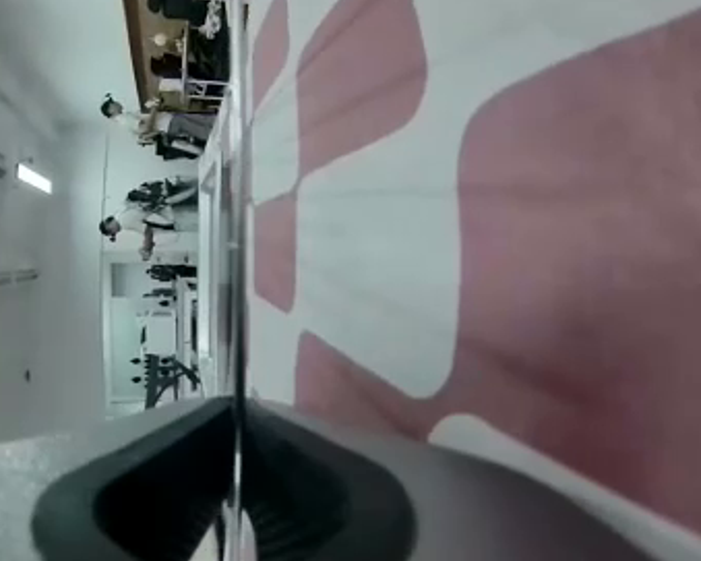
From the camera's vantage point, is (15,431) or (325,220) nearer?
(325,220)

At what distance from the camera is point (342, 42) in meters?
0.104

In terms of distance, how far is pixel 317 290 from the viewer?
0.451 ft

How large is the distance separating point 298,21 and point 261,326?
0.192m

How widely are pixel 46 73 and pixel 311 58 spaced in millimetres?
4947

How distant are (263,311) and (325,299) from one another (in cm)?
9.3

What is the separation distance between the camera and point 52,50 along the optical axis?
190.5cm

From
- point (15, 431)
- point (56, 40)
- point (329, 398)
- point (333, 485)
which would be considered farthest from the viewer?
point (15, 431)

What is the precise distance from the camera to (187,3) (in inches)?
77.20

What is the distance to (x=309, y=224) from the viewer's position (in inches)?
5.58

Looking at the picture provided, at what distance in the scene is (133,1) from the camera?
184.2 cm

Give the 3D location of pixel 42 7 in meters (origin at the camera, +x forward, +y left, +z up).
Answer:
(1.329, 2.700, 2.689)

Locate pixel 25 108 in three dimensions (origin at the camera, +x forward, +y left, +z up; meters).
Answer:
(2.373, 4.323, 2.427)

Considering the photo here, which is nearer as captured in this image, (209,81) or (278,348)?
(278,348)

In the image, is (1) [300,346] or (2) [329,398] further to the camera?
(1) [300,346]

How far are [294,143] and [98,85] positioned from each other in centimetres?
507.4

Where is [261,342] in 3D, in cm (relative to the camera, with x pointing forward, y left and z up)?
(21.1, 6.0, -4.4)

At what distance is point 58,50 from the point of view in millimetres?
1961

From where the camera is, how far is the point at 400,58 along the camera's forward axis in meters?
0.081

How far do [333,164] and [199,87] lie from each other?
3.768 metres

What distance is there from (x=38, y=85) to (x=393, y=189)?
5318mm

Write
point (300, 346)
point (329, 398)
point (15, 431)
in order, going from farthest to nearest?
point (15, 431), point (300, 346), point (329, 398)

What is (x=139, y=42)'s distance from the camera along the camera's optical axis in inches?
95.84
